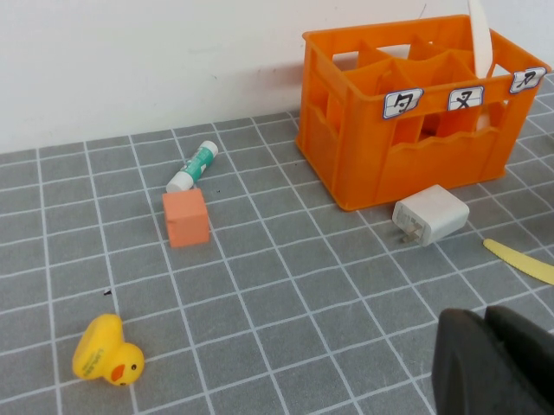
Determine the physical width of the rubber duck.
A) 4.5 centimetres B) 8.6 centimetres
A
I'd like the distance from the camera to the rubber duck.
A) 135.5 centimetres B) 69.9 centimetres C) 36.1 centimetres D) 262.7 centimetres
C
